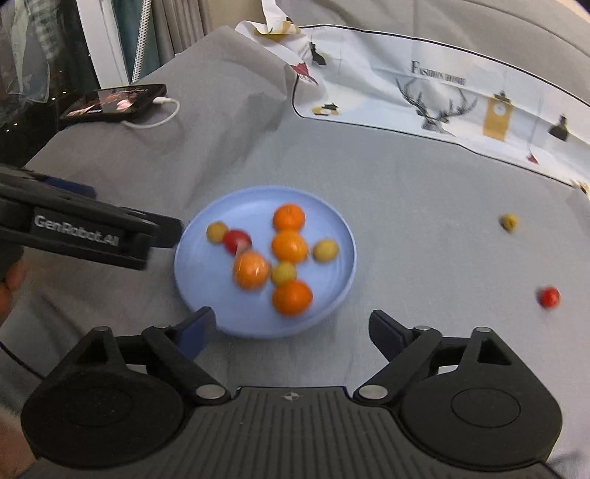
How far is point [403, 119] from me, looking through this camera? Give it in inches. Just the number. 20.4
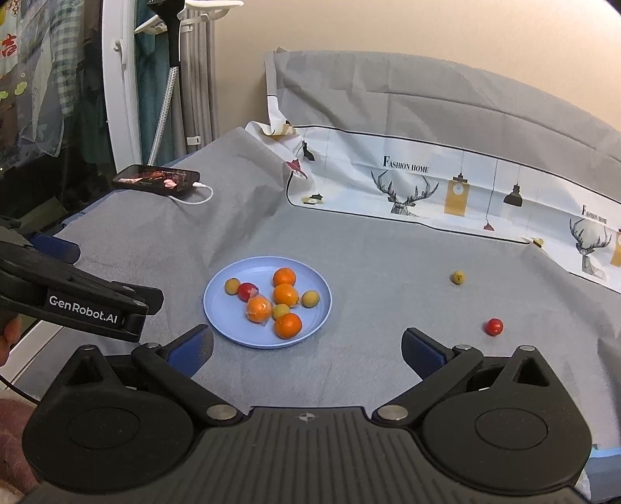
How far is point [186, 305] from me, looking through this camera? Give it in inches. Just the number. 15.9
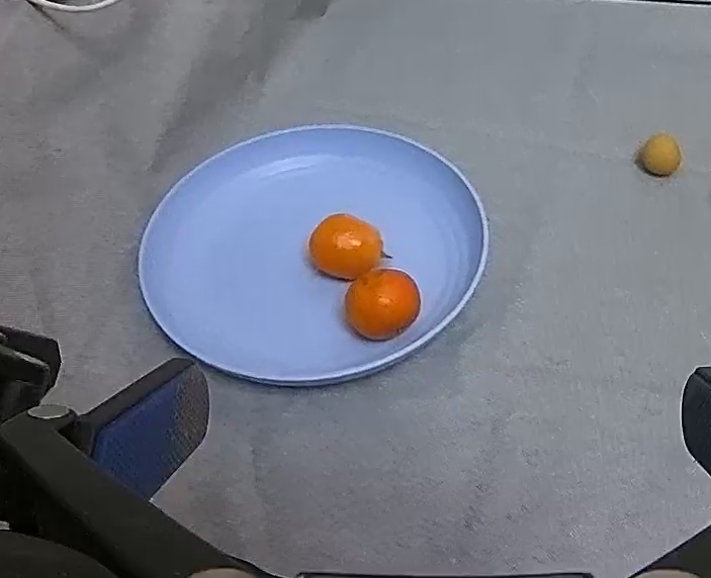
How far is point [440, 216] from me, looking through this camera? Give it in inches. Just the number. 17.7
